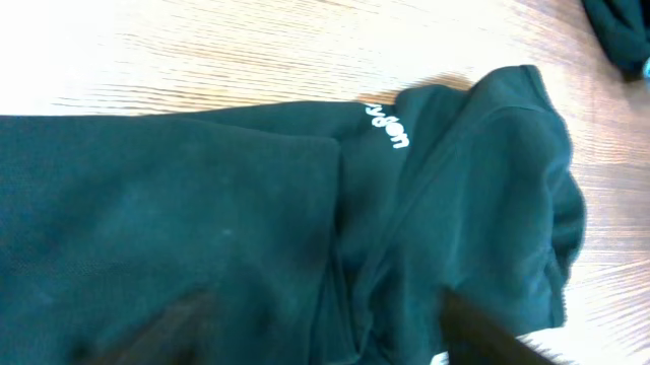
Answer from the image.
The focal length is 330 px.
Before approaching the dark fabric at 620,16, the arm must first move thirty-one centimetres right and eight centimetres up.
In the gripper's forward direction, the gap from the tips to the garment at 317,209 measures eight centimetres.
The forward offset of the dark fabric at 620,16 from the gripper's fingertips along the gripper's axis is thirty-two centimetres.
